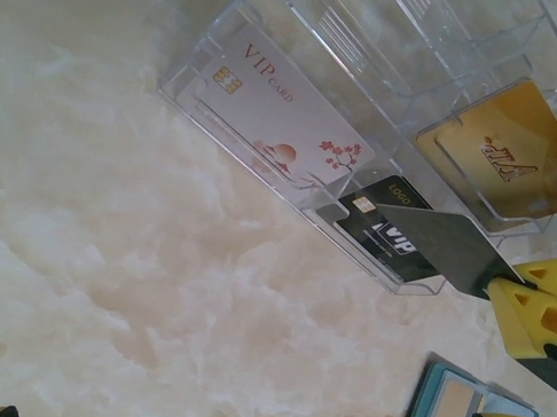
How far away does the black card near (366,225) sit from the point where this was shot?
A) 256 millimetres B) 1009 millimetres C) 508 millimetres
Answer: A
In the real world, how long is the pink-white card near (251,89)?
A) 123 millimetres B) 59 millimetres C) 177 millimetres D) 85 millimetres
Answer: D
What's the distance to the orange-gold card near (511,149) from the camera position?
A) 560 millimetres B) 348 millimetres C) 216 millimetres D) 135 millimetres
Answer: C
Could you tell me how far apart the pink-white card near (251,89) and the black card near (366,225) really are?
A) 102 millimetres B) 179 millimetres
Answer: A
